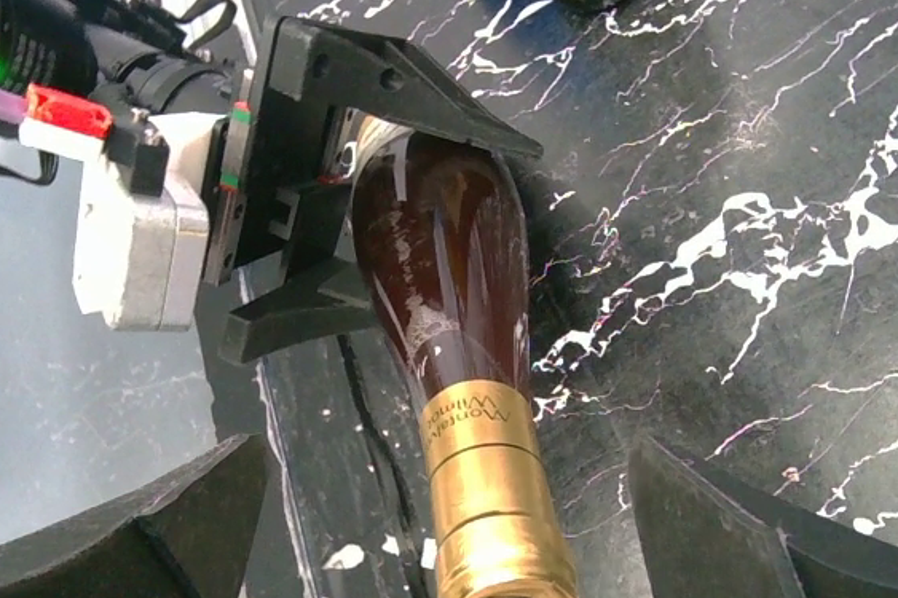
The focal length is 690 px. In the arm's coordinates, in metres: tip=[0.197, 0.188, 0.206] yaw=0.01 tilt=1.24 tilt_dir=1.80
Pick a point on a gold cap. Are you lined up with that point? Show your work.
Gold cap: pixel (503, 557)
Spot straight below the gripper: (471, 453)
Offset right in the picture ≈ 0.013 m
Offset up in the picture ≈ -0.023 m
Picture right, in the arm's axes = (cos(yaw), sin(yaw)) = (cos(0.01), sin(0.01)) = (1.000, 0.010)
Picture up, in the arm's axes = (-sin(yaw), cos(yaw)) = (-0.010, 1.000)
Move = offset right × picture right + offset up × picture up = 0.013 × (1.000, 0.010) + (-0.023) × (-0.010, 1.000) = (0.013, -0.023) m
Goal = tip + move = (0.197, 0.188) + (0.013, -0.023) = (0.210, 0.165) m
Length of the move = √(0.013² + (-0.023)²) = 0.026 m
Lined up (within 0.02 m)? 0.026 ≥ 0.02, so no
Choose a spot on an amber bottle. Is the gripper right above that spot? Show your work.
Amber bottle: pixel (437, 216)
Spot straight below the gripper: (471, 453)
Offset right in the picture ≈ -0.039 m
Offset up in the picture ≈ 0.094 m
Picture right, in the arm's axes = (cos(yaw), sin(yaw)) = (cos(0.01), sin(0.01)) = (1.000, 0.010)
Picture up, in the arm's axes = (-sin(yaw), cos(yaw)) = (-0.010, 1.000)
Move = offset right × picture right + offset up × picture up = -0.039 × (1.000, 0.010) + 0.094 × (-0.010, 1.000) = (-0.040, 0.094) m
Goal = tip + move = (0.197, 0.188) + (-0.040, 0.094) = (0.157, 0.282) m
Length of the move = √((-0.040)² + 0.094²) = 0.102 m
Lined up (within 0.02 m)? 0.102 ≥ 0.02, so no
